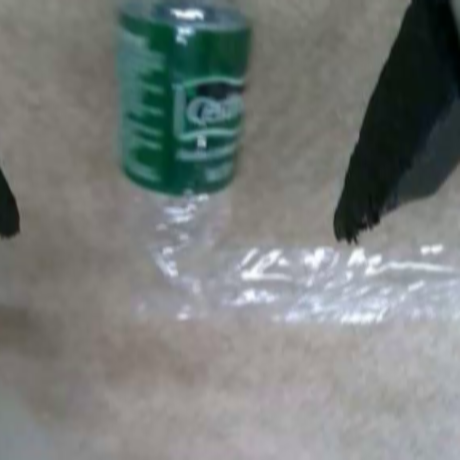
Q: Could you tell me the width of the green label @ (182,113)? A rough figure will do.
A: 5cm
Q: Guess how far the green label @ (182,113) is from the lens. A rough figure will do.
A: 16cm
